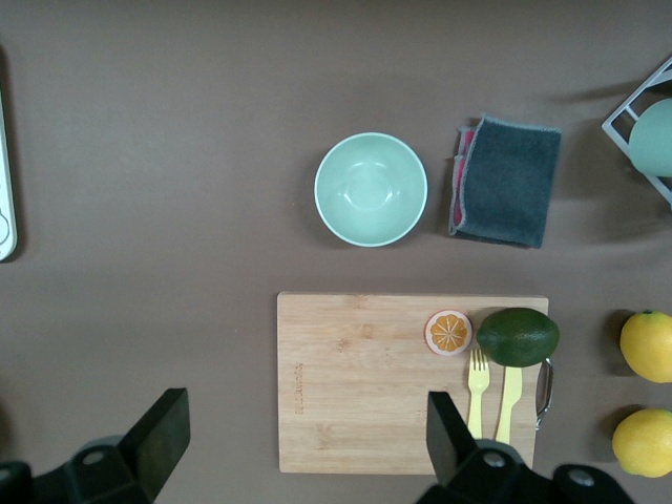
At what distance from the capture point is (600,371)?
0.514 m

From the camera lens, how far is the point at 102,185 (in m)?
0.484

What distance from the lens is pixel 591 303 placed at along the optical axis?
502mm

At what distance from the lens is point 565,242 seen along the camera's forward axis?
49.1cm

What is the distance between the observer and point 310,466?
0.523 m

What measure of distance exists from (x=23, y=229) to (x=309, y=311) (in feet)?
1.192

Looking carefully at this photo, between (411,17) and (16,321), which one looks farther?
(16,321)

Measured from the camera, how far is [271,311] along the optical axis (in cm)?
50.5

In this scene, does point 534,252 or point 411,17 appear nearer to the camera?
point 411,17

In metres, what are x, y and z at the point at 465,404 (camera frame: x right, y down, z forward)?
(0.160, 0.190, 0.508)

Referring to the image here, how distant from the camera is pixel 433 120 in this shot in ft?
1.545

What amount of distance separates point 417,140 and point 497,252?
0.546 feet

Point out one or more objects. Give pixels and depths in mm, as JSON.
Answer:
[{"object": "cutting board", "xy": [411, 380], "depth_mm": 504}]

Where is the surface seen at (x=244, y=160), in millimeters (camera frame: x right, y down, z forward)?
(-111, -111, 479)

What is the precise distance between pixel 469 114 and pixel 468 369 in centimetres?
30.3

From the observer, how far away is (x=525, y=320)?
1.451 feet

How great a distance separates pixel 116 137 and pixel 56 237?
146mm

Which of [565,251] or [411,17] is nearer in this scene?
[411,17]
